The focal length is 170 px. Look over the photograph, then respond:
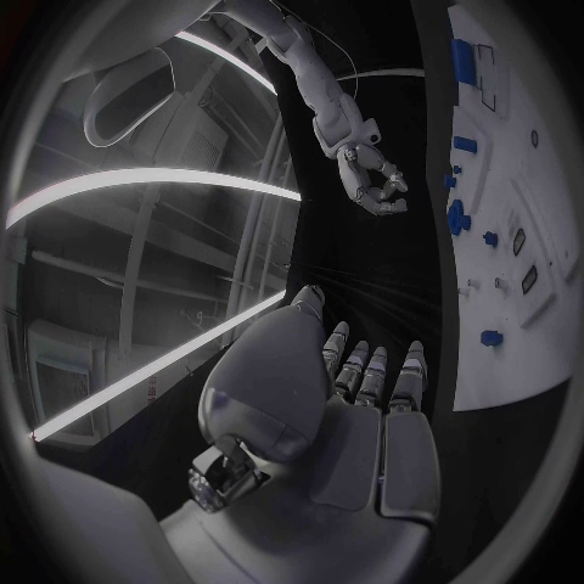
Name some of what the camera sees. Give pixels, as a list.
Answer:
- board (524,330)

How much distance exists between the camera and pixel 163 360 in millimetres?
1114
